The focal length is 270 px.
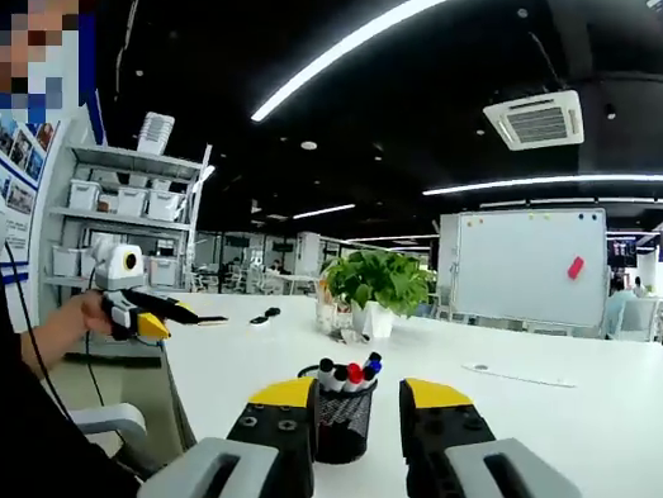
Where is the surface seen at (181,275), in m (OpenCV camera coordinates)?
(-1.375, 0.229, 2.169)

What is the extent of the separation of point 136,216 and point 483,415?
2.509 meters

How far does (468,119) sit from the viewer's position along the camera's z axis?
241.3cm

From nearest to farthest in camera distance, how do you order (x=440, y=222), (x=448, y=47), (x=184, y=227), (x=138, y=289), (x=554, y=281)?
(x=138, y=289) → (x=554, y=281) → (x=448, y=47) → (x=184, y=227) → (x=440, y=222)

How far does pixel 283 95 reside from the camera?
233.5 centimetres

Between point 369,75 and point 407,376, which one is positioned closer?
point 407,376

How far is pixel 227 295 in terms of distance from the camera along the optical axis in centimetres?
166.8

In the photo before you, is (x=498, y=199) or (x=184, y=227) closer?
(x=184, y=227)

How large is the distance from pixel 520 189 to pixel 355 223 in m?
3.430

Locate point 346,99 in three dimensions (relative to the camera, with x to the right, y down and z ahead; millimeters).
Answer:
(138, -1587, 2513)

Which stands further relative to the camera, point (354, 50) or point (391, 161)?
point (391, 161)

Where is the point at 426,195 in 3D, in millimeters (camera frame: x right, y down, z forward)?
(1805, -1033, 4825)

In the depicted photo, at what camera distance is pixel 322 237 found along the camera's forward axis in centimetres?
577.0

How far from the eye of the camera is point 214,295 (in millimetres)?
1626

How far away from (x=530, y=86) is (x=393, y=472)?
2814 mm

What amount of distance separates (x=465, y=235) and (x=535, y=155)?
250.0 cm

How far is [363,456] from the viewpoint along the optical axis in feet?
0.787

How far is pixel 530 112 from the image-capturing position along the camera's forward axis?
1.658 meters

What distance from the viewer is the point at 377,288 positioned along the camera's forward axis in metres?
0.798

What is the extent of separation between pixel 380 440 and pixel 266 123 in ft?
11.510

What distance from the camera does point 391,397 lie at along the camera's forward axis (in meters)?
0.411

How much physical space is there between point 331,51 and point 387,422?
2249 mm

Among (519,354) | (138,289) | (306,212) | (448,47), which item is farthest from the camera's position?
(306,212)
